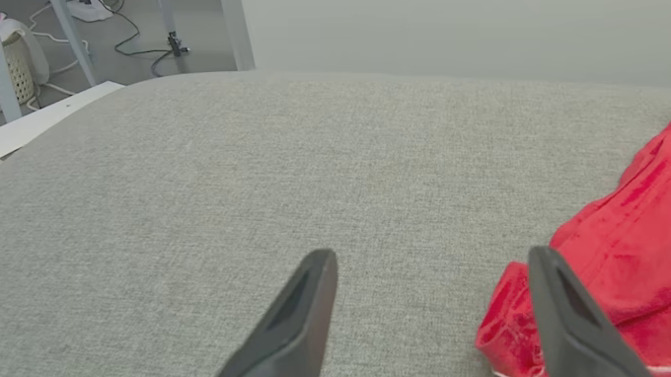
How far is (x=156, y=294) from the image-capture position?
0.700ft

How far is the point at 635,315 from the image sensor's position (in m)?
0.157

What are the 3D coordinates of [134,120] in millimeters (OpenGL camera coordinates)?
(-134, 45, -355)

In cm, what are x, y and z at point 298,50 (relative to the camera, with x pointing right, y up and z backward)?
(-4.5, 17.7, -65.2)

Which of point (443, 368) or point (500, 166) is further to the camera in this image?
point (500, 166)

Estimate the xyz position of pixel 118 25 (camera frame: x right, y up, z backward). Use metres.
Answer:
(-0.649, 0.493, -1.614)

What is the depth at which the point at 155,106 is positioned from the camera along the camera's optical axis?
14.78 inches

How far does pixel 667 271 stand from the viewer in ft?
0.535

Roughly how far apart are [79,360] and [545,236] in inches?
7.80

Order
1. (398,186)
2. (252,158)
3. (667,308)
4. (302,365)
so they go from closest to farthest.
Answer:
(302,365), (667,308), (398,186), (252,158)

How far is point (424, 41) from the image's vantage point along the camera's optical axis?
1.945ft

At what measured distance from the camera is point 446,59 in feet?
1.960

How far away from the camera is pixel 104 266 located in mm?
232

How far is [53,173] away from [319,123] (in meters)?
0.159

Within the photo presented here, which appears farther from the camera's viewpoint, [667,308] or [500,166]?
[500,166]

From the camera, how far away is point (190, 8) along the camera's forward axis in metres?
1.717

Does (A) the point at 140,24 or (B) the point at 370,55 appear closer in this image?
(B) the point at 370,55

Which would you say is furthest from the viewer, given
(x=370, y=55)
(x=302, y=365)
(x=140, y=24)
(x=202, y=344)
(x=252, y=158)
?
(x=140, y=24)

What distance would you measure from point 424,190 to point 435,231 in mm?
31

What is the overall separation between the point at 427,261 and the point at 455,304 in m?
0.026

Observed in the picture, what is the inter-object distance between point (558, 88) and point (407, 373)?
0.885 feet

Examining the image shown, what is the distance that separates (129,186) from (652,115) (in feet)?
1.070

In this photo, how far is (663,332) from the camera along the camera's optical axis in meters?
0.152
